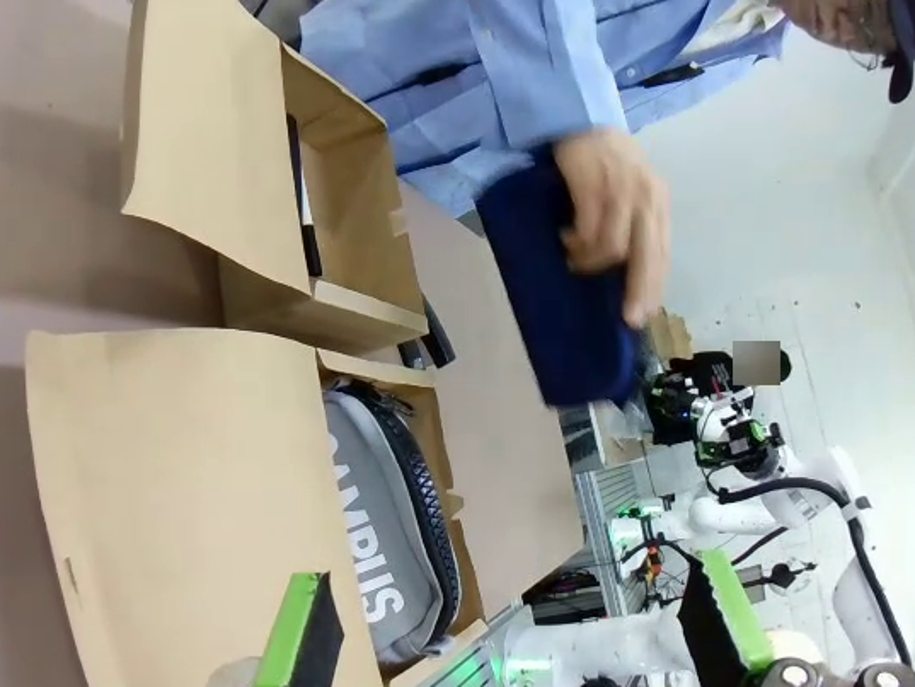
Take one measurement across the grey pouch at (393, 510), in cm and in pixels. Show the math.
True span ≈ 20.4 cm
Opposite edges: (367, 388), (425, 653)
Apparent span = √((425 − 367)² + (653 − 388)²) = 271 px
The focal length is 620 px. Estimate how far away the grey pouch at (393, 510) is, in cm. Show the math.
Distance = focal length × true span ÷ apparent span = 620 × 20.4 ÷ 271 = 46.7 cm
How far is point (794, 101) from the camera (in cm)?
228.6
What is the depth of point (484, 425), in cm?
86.9
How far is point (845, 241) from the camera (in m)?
2.921
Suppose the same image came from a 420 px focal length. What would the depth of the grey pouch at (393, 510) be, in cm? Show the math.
Distance = focal length × true span ÷ apparent span = 420 × 20.4 ÷ 271 = 31.6 cm
